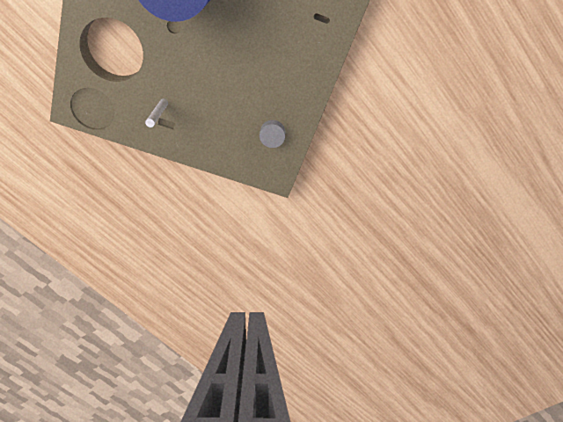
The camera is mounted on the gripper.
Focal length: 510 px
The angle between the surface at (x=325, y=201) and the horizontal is 0 deg.
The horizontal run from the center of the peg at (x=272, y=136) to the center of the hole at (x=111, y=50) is 5 inches.
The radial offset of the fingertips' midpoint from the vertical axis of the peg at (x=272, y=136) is 2 inches.
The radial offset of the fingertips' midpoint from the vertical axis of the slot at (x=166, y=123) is 4 inches.
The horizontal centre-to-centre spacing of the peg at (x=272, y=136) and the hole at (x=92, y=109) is 6 inches.
